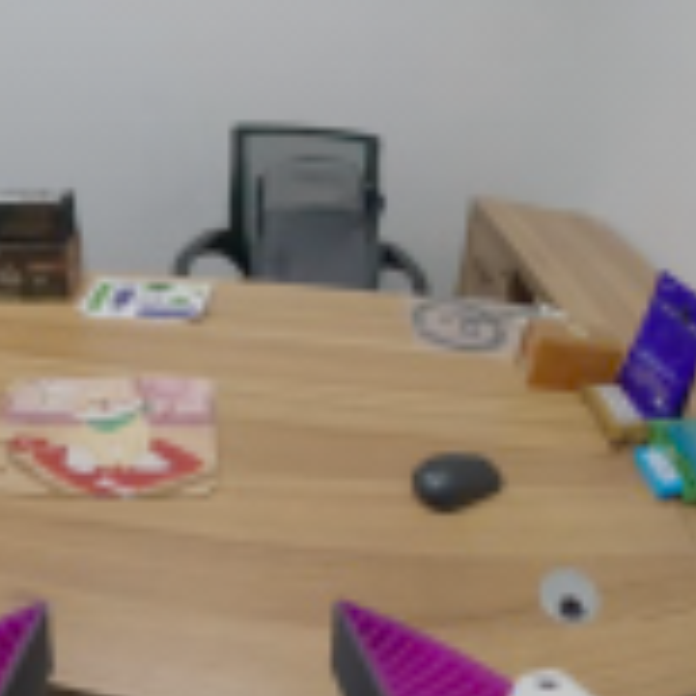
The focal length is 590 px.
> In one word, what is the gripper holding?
Nothing
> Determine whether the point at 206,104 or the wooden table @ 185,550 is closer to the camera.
The wooden table @ 185,550.
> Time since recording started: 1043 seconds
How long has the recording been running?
It has been running for 1043 seconds.
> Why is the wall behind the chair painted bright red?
It's pale grey, not red.
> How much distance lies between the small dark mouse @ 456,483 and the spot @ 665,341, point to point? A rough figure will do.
0.43 m.
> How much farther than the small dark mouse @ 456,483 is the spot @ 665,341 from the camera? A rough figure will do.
0.19 m.
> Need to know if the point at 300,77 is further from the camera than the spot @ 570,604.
Yes.
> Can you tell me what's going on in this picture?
A blurry view over a wooden desk shows a dark computer mouse, a colourful mat with a cartoon animal and various small items, with an empty mesh-backed office chair on the far side and magenta-lined gripper fingers at the bottom.
